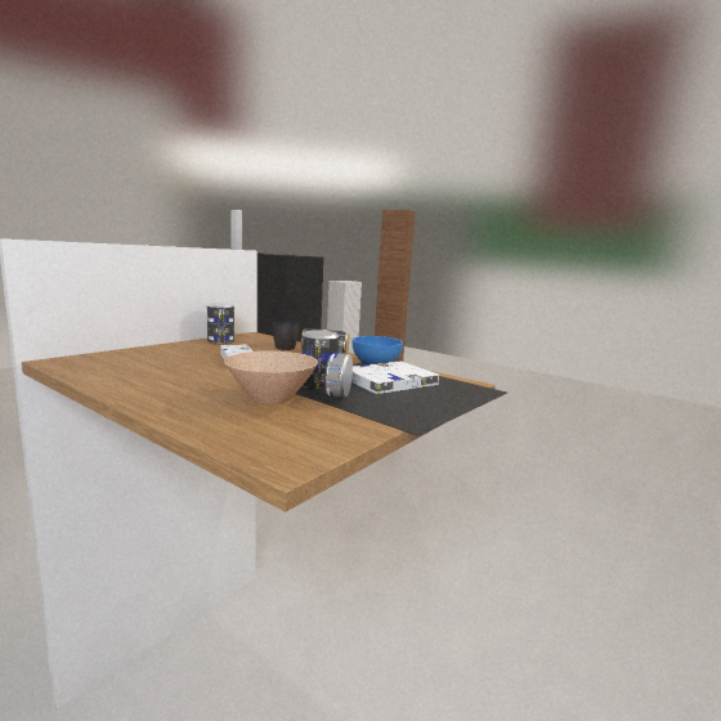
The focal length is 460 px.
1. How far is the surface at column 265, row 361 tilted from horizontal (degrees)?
58 degrees.
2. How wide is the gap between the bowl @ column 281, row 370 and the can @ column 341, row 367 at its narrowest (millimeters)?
17 millimeters.
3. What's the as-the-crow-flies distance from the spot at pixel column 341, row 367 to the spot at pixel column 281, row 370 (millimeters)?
143 millimeters.
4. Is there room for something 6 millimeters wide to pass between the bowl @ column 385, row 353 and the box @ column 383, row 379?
Yep.
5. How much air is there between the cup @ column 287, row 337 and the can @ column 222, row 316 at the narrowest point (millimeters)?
120 millimeters.
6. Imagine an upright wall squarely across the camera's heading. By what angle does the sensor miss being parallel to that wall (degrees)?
13 degrees.
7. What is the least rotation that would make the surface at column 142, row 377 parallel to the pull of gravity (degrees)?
90 degrees.
